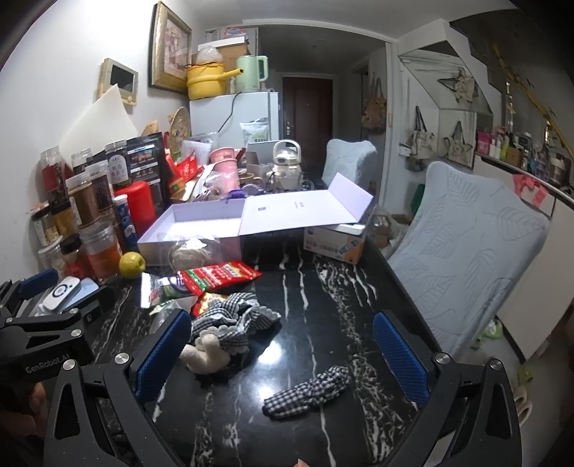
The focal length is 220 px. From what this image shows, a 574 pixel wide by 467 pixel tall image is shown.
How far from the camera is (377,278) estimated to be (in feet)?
1.237

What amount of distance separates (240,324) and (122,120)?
2.607 feet

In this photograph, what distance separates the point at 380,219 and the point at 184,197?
1677mm

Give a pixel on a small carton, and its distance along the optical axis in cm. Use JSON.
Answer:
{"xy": [335, 244], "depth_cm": 41.9}

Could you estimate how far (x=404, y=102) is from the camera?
60.72 inches

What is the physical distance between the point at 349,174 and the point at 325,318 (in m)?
0.665

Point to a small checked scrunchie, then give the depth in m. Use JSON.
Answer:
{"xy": [309, 390], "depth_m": 0.185}

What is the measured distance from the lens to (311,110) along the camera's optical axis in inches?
136.80

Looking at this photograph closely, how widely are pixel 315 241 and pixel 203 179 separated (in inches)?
16.22

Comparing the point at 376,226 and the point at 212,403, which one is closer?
the point at 212,403

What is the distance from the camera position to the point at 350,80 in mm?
2738

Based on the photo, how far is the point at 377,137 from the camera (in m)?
2.098

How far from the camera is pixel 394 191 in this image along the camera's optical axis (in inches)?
79.27

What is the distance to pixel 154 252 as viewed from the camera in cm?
40.1

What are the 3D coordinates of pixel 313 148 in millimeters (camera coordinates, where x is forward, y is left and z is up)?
(3834, -575, 1797)

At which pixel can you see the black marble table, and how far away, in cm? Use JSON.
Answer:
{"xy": [323, 305], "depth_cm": 32.7}

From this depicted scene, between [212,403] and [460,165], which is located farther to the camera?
[460,165]

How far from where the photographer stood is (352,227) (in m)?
0.386

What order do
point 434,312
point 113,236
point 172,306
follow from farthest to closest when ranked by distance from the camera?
point 434,312 > point 113,236 > point 172,306

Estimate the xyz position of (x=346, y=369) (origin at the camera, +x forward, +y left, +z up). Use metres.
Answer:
(0.202, -0.068, -0.133)
